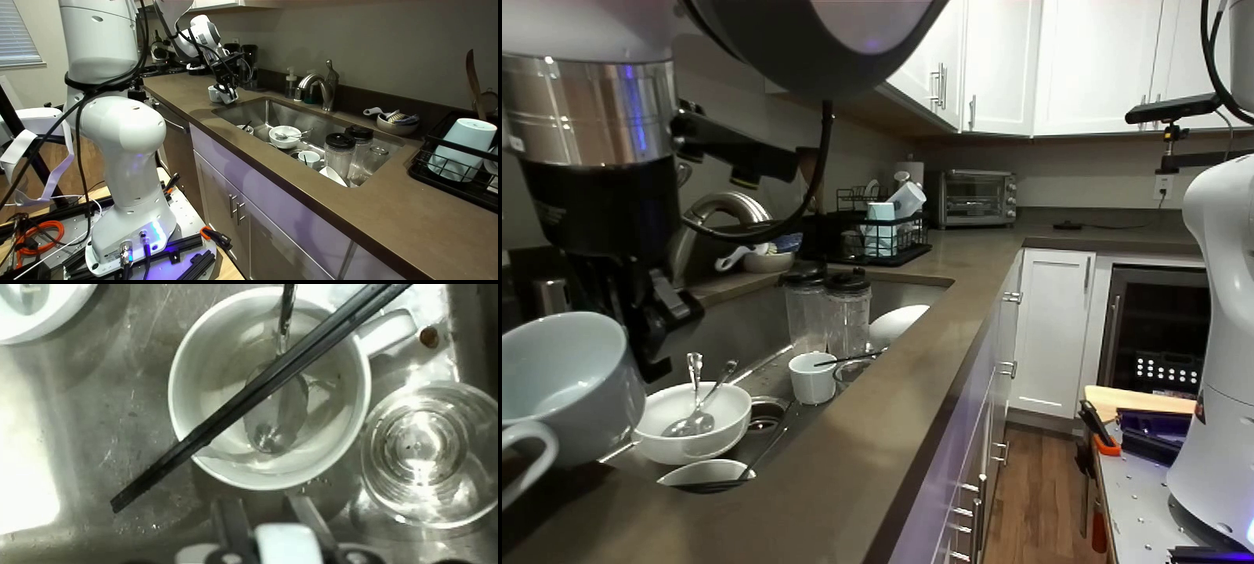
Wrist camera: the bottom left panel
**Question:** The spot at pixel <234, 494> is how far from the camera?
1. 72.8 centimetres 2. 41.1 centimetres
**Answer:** 2.

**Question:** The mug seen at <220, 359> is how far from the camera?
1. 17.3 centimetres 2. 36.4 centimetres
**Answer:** 2.

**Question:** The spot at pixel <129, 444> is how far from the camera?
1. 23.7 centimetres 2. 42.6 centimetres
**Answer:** 2.

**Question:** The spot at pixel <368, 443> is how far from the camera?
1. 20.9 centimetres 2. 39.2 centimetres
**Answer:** 2.

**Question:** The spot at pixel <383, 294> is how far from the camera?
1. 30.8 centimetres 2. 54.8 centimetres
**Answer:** 1.

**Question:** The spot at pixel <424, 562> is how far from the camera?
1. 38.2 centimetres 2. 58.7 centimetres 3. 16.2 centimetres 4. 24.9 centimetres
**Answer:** 1.

